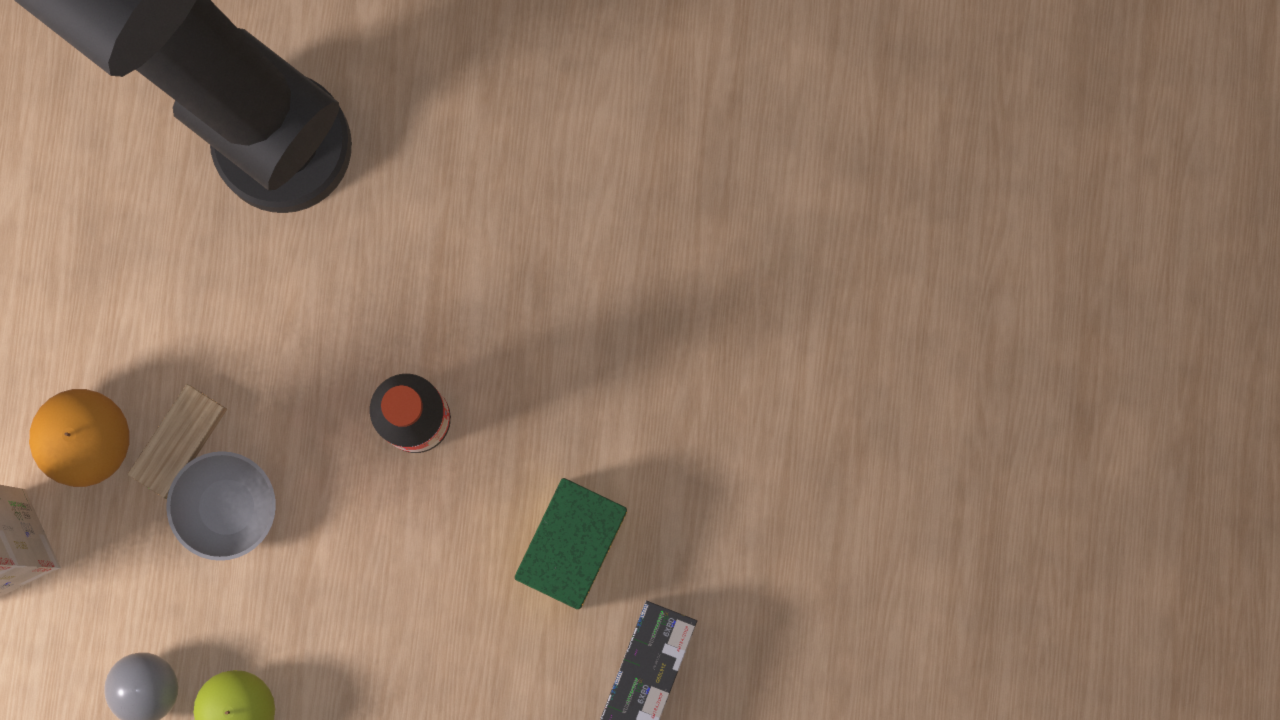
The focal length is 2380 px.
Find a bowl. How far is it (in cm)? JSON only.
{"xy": [221, 505], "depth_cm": 189.8}
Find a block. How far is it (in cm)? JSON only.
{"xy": [177, 440], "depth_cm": 188.8}
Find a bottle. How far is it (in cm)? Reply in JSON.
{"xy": [410, 413], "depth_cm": 178.0}
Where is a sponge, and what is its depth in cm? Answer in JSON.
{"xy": [571, 543], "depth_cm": 186.1}
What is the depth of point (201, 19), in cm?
143.2
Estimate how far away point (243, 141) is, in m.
1.73
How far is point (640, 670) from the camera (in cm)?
185.4
